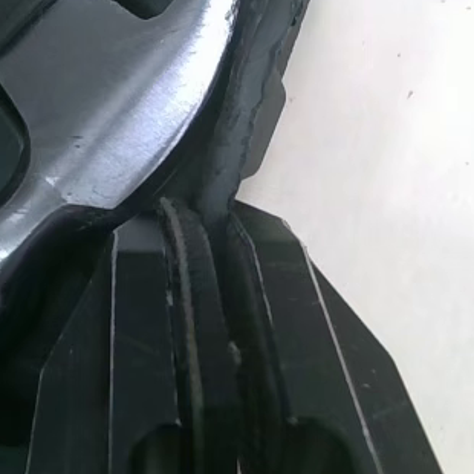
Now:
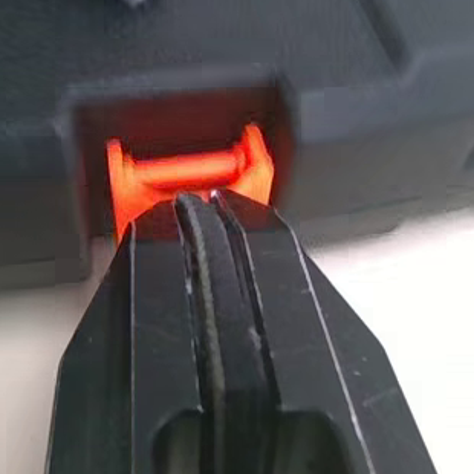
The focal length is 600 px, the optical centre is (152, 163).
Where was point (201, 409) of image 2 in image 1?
on the gripper
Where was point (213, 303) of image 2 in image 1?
on the gripper
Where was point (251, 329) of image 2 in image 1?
on the gripper
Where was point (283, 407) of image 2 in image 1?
on the gripper
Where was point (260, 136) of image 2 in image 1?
out of view
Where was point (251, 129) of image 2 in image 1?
out of view
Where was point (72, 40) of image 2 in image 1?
out of view
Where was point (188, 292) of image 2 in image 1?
on the gripper
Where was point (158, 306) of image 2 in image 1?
on the gripper
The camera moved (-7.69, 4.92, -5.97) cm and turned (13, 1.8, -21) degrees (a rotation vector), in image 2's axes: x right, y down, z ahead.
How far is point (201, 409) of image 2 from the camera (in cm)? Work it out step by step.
In image 1: it moves with the camera, so can't triangulate
Depth ≈ 5.4 cm
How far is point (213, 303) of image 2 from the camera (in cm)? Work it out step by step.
In image 1: it moves with the camera, so can't triangulate
Depth ≈ 6.3 cm
